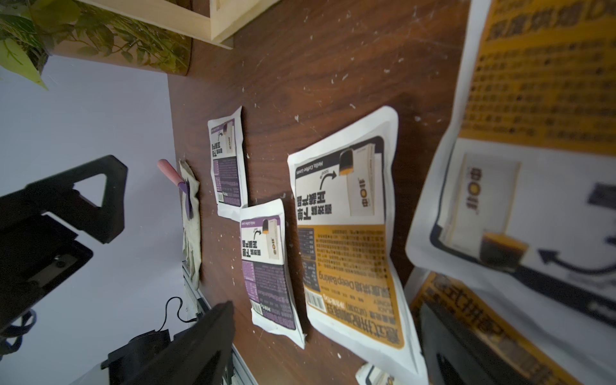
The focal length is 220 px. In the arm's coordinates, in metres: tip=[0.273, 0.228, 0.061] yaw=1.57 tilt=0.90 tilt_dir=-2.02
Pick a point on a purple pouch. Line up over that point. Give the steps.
Purple pouch: pixel (270, 267)
Where the gripper would land: (359, 292)
Offset right in the image ~ -0.105 m
Offset up in the image ~ -0.024 m (measured in the arm's xy plane; from this camera angle, the point appears above the landing spot)
Image right, in the arm's axes = (cos(yaw), sin(yaw)) = (cos(1.57), sin(1.57)) = (0.001, 1.000)
Image up, in the arm's axes = (-sin(yaw), cos(yaw)) = (-1.000, 0.001)
Move = offset right * image right + offset up * image up = -0.105 * (0.001, 1.000) + (-0.024) * (-1.000, 0.001) = (0.024, -0.105) m
Target = tip + move = (0.273, 0.228) + (0.024, -0.105) = (0.297, 0.123) m
Length of the move = sqrt(0.024**2 + (-0.105)**2) = 0.108 m
Lined up before moving (within 0.02 m)? 0.108 >= 0.02, so no
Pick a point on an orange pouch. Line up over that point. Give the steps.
Orange pouch: pixel (349, 253)
Where the gripper would land: (359, 292)
Offset right in the image ~ -0.006 m
Offset up in the image ~ 0.019 m
Image right, in the arm's axes = (cos(yaw), sin(yaw)) = (cos(1.57), sin(1.57)) = (0.001, 1.000)
Image up, in the arm's axes = (-sin(yaw), cos(yaw)) = (-1.000, 0.001)
Move = offset right * image right + offset up * image up = -0.006 * (0.001, 1.000) + 0.019 * (-1.000, 0.001) = (-0.019, -0.006) m
Target = tip + move = (0.273, 0.228) + (-0.019, -0.006) = (0.254, 0.222) m
Length of the move = sqrt((-0.019)**2 + (-0.006)**2) = 0.01992 m
Lined up before moving (within 0.02 m)? 0.01992 < 0.02, so yes
